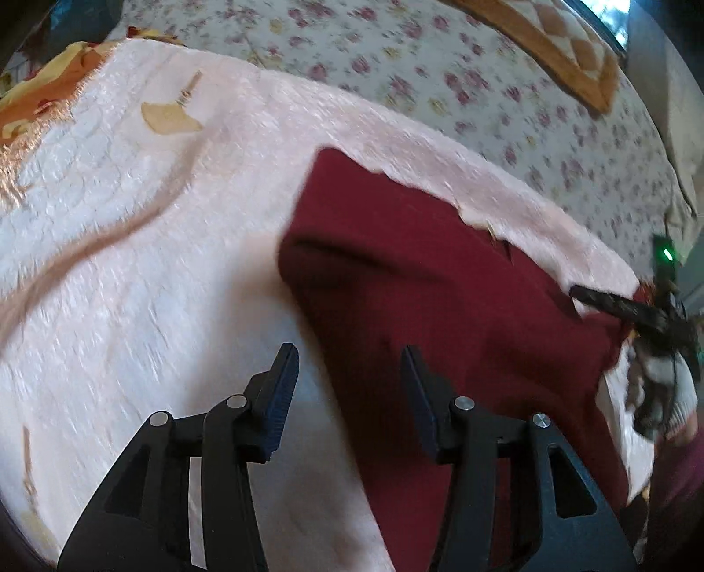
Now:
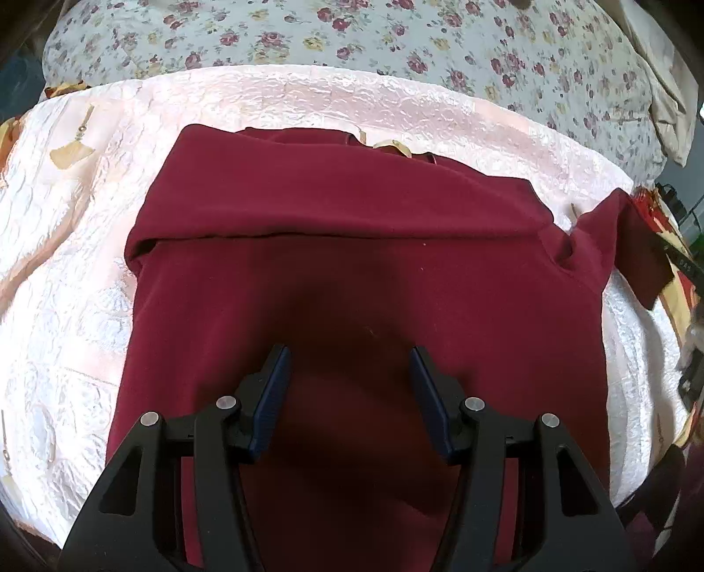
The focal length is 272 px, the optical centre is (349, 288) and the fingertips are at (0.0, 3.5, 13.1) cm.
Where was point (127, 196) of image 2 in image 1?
[238, 200]
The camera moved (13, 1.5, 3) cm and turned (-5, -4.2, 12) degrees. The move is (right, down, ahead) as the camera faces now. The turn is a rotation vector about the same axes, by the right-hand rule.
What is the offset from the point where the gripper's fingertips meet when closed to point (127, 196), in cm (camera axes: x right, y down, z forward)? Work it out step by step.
Same point in image 1: (238, 200)
Lens distortion: too large to triangulate
Depth ≈ 18.3 cm
Right of the camera ≈ -21.0 cm
Down from the camera ≈ -8.8 cm
Offset = (right, down, depth) − fingertips = (-21.0, -8.8, 18.3) − (0.0, 3.5, 13.1) = (-21.0, -12.3, 5.2) cm
Would closing now pinch that exact spot? no
